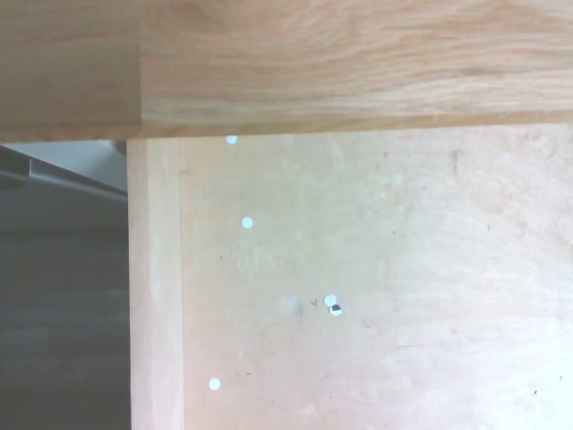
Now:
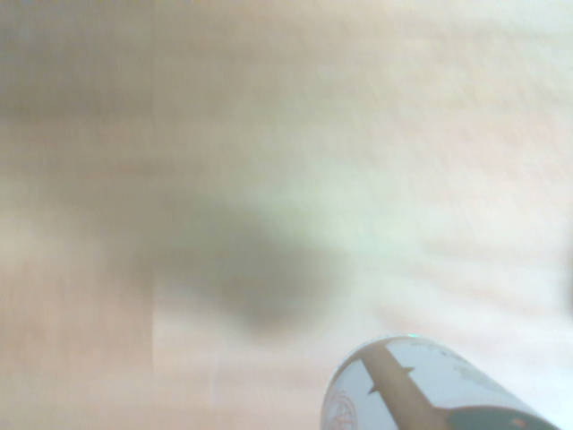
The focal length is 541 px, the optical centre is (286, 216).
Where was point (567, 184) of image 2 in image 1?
out of view
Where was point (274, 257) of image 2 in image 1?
out of view
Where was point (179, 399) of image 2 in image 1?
out of view
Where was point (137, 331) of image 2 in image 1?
out of view
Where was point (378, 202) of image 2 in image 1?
out of view
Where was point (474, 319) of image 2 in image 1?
out of view
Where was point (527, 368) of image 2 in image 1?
out of view
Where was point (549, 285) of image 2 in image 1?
out of view
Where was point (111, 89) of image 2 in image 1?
out of view
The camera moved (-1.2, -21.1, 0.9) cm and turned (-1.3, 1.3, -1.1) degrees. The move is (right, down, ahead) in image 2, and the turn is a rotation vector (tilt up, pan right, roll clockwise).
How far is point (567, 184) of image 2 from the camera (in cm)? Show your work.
In image 1: out of view, so can't triangulate
Estimated depth ≈ 22.2 cm
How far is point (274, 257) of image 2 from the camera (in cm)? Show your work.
In image 1: out of view, so can't triangulate
Estimated depth ≈ 22.3 cm
